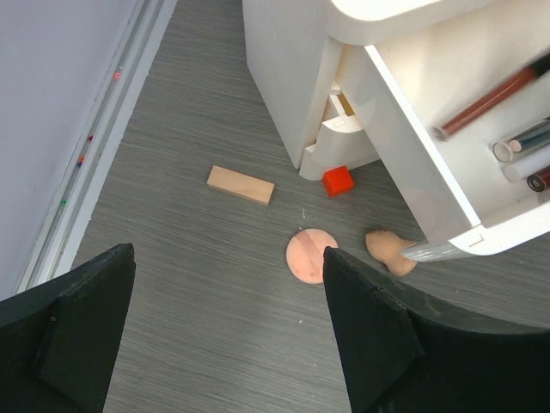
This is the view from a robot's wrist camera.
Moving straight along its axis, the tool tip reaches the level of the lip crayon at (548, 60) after 17.3 centimetres.
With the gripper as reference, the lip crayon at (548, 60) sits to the right.
